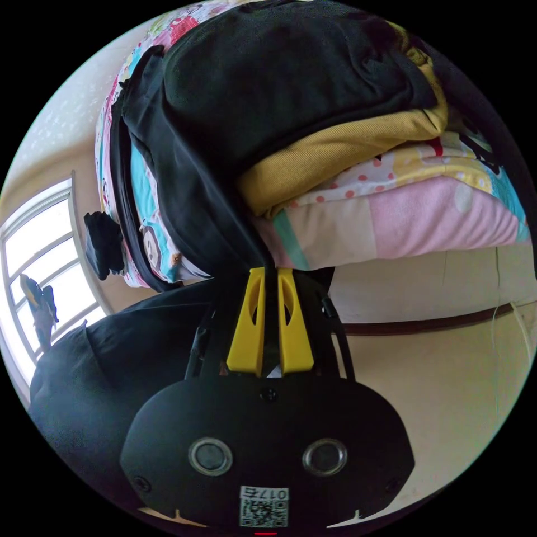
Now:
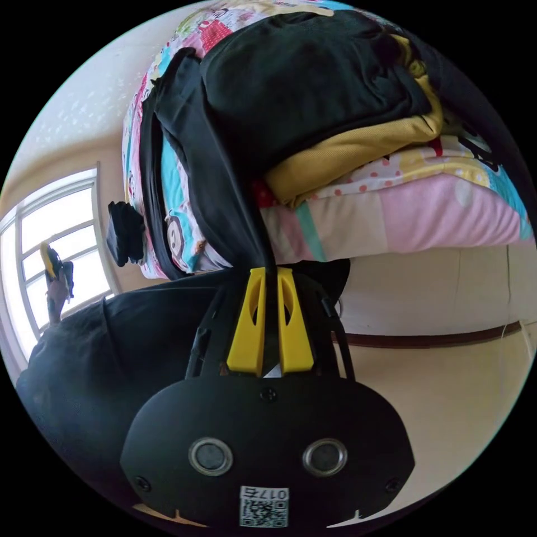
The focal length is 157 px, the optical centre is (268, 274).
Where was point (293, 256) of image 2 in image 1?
hidden
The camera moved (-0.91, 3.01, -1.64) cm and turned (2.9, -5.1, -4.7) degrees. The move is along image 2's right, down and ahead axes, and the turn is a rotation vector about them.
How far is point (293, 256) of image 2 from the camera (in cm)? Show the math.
In image 1: hidden, so can't triangulate
Estimated depth ≈ 23.8 cm
